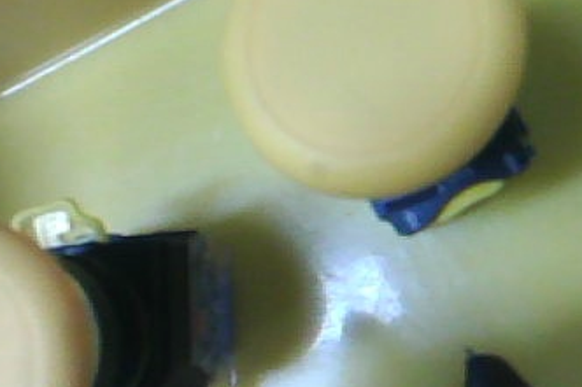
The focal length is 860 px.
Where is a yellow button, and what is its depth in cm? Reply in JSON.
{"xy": [374, 48], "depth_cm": 10.5}
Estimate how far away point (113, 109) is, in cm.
19.4
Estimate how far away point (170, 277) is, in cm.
16.2
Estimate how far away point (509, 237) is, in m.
0.173
